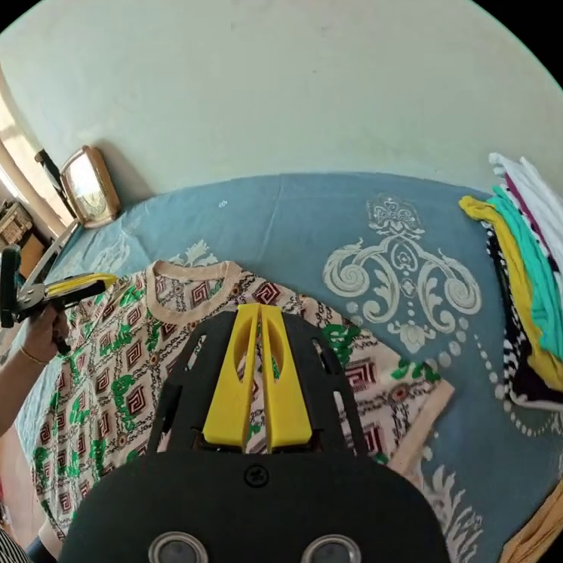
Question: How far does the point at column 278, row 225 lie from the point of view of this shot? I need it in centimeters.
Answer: 44 centimeters.

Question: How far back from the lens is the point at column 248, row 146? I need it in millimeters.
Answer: 585 millimeters.

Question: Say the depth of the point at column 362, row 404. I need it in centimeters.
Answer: 21 centimeters.

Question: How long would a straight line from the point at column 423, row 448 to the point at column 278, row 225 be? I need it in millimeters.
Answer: 441 millimeters.

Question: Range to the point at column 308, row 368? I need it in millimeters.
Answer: 78 millimeters.

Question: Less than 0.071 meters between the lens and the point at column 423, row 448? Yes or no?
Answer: No.

